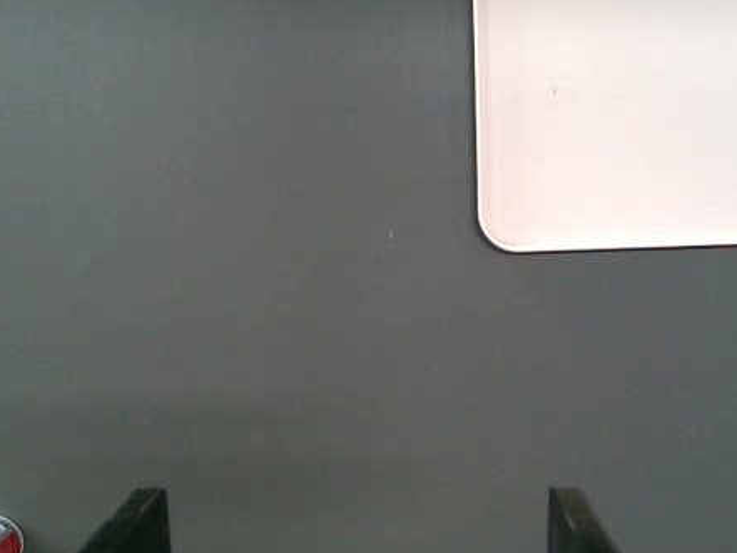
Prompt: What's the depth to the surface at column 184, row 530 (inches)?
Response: ~23.6 inches

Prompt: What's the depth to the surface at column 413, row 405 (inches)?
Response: ~22.8 inches

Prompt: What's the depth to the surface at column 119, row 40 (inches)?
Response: ~21.5 inches

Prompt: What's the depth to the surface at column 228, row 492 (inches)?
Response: ~23.4 inches

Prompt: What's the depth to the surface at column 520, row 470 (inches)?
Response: ~23.0 inches

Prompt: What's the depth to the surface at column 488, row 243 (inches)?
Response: ~22.1 inches

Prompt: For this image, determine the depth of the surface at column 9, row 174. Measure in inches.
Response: ~22.2 inches

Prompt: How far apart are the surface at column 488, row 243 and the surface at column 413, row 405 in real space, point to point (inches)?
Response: ~6.3 inches

